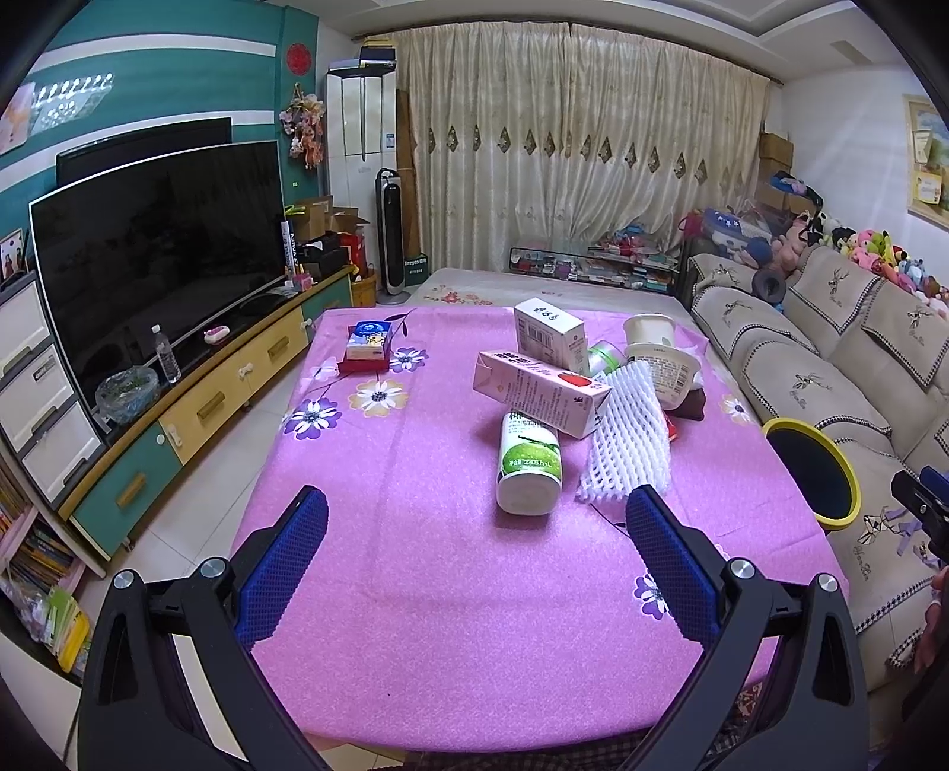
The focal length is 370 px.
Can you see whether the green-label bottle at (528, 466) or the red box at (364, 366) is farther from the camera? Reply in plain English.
As for the green-label bottle at (528, 466) and the red box at (364, 366), the farther away is the red box.
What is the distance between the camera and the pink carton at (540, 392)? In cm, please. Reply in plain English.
The pink carton at (540, 392) sits 30.3 centimetres from the camera.
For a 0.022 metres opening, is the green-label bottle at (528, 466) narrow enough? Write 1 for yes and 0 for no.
0
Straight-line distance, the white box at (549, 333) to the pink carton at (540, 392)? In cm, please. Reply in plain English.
As the crow flies, the white box at (549, 333) to the pink carton at (540, 392) is 6.4 centimetres.
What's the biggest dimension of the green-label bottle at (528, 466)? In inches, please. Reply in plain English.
The longest visible dimension of the green-label bottle at (528, 466) is 3.2 inches.
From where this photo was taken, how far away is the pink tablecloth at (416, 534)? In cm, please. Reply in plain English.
The camera is separated from the pink tablecloth at (416, 534) by 27.6 centimetres.
